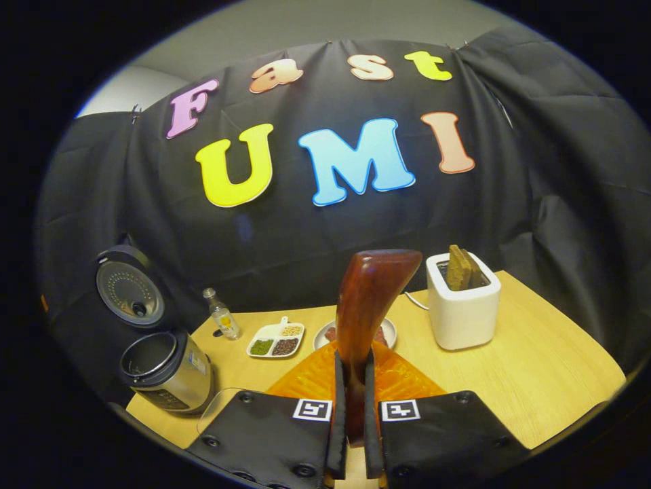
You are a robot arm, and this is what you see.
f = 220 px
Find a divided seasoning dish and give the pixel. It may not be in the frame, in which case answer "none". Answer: column 275, row 339
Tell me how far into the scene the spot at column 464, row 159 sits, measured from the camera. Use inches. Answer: Maybe 26.9 inches.
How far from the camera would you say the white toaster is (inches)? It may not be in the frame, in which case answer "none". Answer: 12.2 inches or so.
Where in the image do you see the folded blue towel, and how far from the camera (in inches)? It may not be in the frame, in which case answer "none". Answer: none
